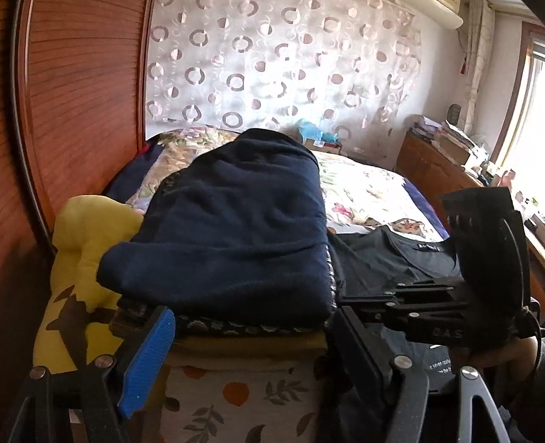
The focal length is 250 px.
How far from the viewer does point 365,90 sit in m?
1.758

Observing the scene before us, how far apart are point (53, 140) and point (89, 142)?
185 millimetres

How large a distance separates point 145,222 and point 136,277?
0.077 meters

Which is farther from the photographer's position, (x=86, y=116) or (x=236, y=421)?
(x=86, y=116)

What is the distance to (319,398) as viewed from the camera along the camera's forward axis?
0.542ft

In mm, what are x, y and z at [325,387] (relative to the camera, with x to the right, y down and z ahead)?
(46, 135, 174)

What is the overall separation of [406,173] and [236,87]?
1564mm

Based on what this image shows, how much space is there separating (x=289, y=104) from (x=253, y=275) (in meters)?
1.917

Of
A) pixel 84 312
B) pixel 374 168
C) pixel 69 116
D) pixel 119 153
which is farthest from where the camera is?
pixel 374 168

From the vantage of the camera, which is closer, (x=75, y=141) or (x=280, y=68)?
(x=75, y=141)

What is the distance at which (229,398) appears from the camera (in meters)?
0.153

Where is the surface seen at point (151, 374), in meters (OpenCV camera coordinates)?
(-0.044, 0.056, 0.074)

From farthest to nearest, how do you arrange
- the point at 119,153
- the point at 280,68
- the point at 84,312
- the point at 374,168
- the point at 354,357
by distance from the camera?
the point at 280,68
the point at 374,168
the point at 119,153
the point at 84,312
the point at 354,357

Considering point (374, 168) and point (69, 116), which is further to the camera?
point (374, 168)

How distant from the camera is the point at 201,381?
15.8 centimetres

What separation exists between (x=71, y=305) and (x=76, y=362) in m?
0.071

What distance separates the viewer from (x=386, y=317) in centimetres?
16.5

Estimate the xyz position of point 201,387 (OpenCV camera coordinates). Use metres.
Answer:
(-0.052, 0.122, 0.154)

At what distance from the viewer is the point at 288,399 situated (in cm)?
16.1

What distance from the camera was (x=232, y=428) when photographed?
5.28 inches

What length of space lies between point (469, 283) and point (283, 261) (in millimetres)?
160

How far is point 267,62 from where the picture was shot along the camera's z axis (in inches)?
63.36

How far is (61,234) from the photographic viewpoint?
0.306 meters
